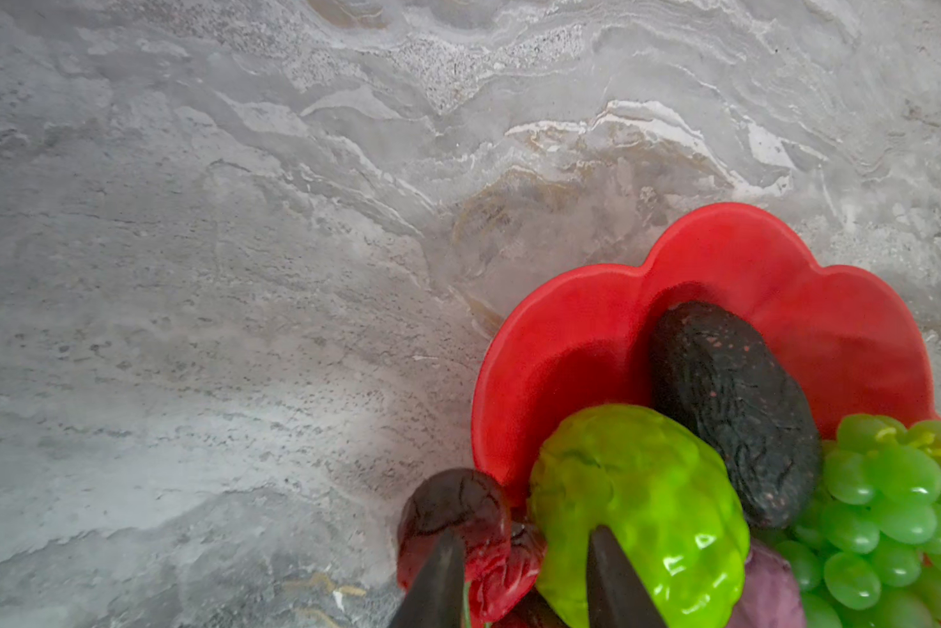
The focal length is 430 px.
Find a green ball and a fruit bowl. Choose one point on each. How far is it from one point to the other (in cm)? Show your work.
Green ball: pixel (623, 469), depth: about 13.5 cm
Fruit bowl: pixel (836, 323), depth: about 20.3 cm
Gap across the image: about 12.4 cm
Depth gap = 20.3 - 13.5 = 6.8 cm
Straight-line distance = sqrt(gap across the image^2 + depth gap^2) = sqrt(12.4^2 + 6.8^2) = 14.1 cm
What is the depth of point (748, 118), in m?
0.245
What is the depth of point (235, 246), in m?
0.162
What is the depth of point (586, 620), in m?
0.138
